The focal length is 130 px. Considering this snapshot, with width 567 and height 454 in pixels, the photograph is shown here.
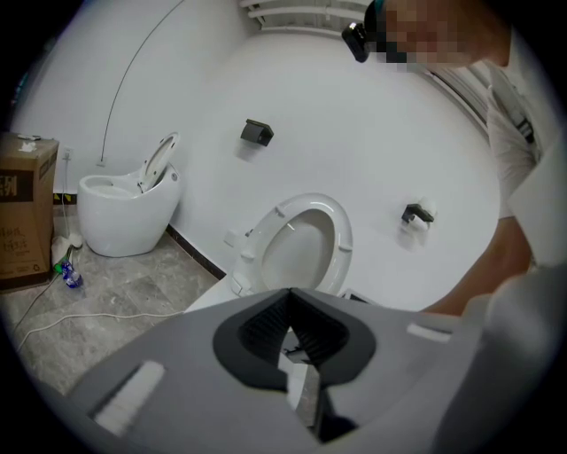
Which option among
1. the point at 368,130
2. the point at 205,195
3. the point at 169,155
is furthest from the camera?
the point at 205,195

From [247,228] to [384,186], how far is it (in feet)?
2.922

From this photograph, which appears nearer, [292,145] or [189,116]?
[292,145]

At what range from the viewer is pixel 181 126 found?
93.0 cm

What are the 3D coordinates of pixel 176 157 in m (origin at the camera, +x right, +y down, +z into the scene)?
(-1.006, -0.629, 0.955)

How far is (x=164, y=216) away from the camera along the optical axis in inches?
27.65

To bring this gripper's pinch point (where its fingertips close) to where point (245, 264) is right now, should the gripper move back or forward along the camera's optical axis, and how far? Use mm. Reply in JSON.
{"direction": "forward", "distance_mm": 327}

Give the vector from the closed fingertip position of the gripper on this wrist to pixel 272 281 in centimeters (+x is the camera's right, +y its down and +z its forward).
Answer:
(-5.6, 14.9, 34.9)

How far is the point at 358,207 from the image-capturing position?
28.43 inches

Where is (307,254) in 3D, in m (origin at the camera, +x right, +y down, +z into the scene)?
(0.081, 0.108, 0.479)

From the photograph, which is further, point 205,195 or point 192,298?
point 205,195

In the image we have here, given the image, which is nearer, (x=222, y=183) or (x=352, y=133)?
(x=352, y=133)

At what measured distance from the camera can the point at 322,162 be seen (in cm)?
74.0

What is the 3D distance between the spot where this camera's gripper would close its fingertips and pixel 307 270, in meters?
0.382

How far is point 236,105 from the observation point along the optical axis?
0.815 metres

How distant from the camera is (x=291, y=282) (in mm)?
467

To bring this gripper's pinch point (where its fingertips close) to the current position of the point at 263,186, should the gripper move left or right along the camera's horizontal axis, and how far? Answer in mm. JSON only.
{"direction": "left", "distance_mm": 147}

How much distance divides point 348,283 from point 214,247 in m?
0.951

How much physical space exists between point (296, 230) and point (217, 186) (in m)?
0.721

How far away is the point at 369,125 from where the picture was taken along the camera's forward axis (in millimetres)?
659

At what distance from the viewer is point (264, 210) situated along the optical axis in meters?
0.823

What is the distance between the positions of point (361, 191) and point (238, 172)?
2.576 ft

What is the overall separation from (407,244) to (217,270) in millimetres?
1330

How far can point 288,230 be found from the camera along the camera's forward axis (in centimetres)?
47.8

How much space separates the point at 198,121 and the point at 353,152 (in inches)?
51.05

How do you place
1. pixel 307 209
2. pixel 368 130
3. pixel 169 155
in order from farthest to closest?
1. pixel 368 130
2. pixel 169 155
3. pixel 307 209

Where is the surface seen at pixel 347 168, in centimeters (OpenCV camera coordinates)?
(36.6, -33.9, 71.5)
